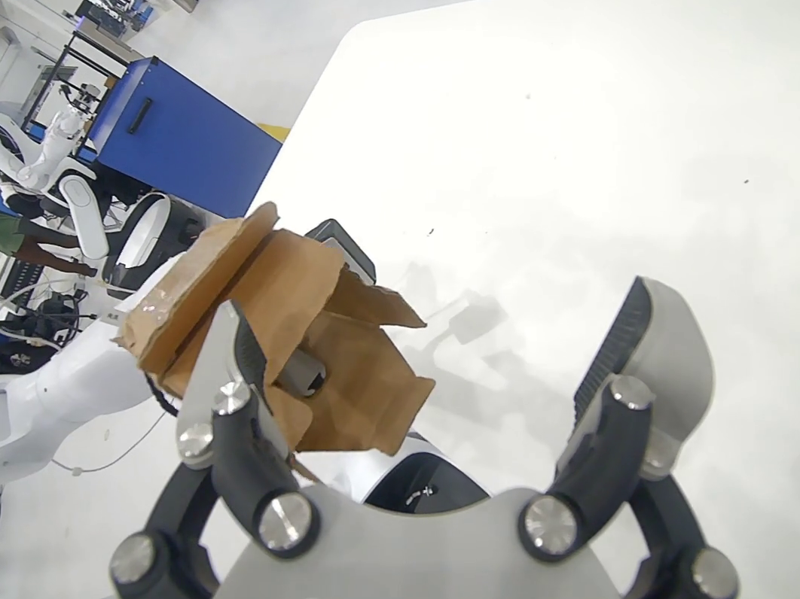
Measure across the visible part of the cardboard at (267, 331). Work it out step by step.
True size ≈ 12.4 cm
Opposite edges: (173, 266), (408, 429)
Size in the image = sqrt((408 - 173)^2 + (429 - 266)^2) = 286 px
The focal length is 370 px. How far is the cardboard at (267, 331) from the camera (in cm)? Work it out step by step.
Depth = focal length * true size / size in the image = 370 * 12.4 / 286 = 16.0 cm
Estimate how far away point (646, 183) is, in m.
0.341
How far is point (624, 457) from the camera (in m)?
0.063
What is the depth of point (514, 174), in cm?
42.3
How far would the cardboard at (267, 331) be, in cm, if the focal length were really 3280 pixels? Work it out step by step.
Depth = focal length * true size / size in the image = 3280 * 12.4 / 286 = 142.2 cm
